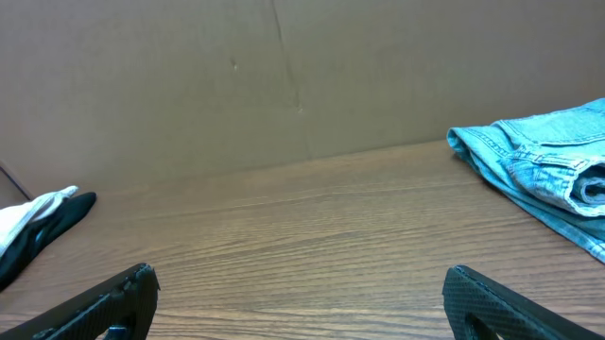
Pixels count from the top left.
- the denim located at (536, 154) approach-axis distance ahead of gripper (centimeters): 24.2
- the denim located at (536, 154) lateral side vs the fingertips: right
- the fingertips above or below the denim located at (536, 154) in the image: below
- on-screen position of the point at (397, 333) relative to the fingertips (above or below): below
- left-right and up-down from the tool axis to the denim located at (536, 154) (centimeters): 26.0 right; 5.4 down
